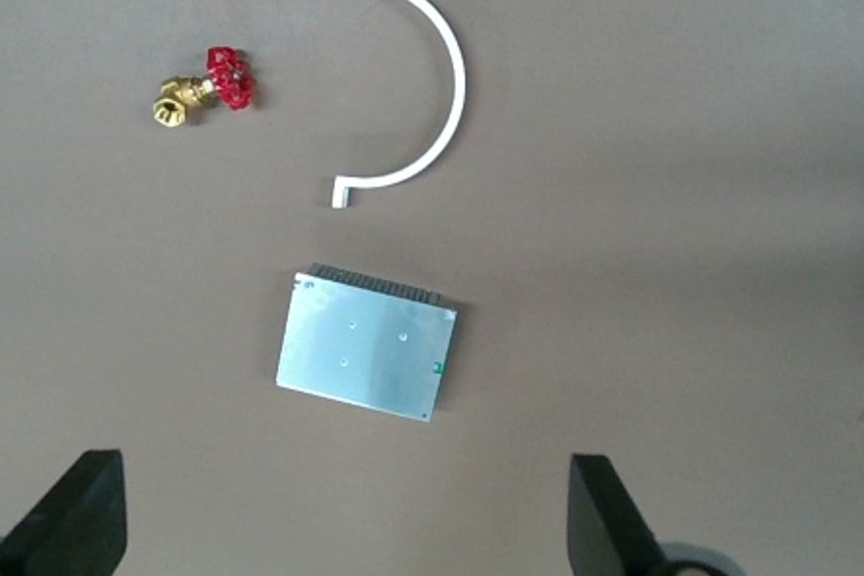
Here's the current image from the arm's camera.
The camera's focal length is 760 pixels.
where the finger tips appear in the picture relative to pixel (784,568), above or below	above
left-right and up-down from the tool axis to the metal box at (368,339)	left: 1.0 centimeters, down: 7.9 centimeters
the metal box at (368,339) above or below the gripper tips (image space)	above
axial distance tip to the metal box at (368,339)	43.3 centimeters
